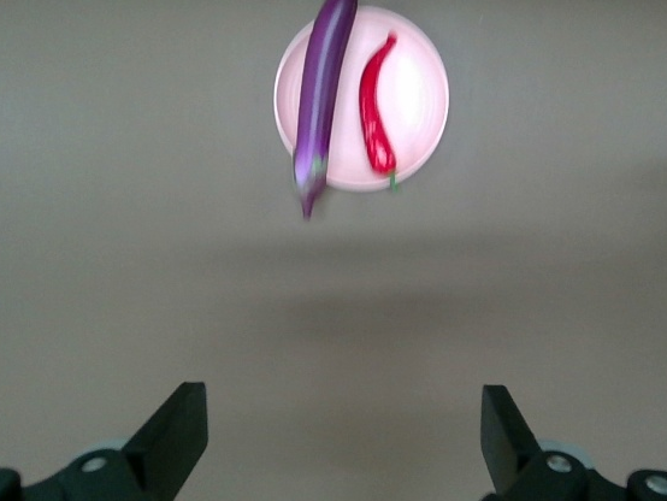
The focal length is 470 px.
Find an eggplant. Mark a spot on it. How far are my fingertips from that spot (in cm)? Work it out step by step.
Where the fingertips would meet: pixel (346, 393), depth: about 16.4 cm
Eggplant: pixel (323, 90), depth: about 50.1 cm
Forward = object depth - fingertip depth = 50.1 - 16.4 = 33.7 cm
Right of the fingertips: about -4.6 cm
Down from the fingertips: about -19.8 cm
Straight-line distance = sqrt(forward^2 + right^2 + down^2) = sqrt(33.7^2 + (-4.6)^2 + (-19.8)^2) = 39.4 cm
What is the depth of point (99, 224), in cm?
56.9
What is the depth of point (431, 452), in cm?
60.0
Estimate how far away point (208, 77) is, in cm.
54.8
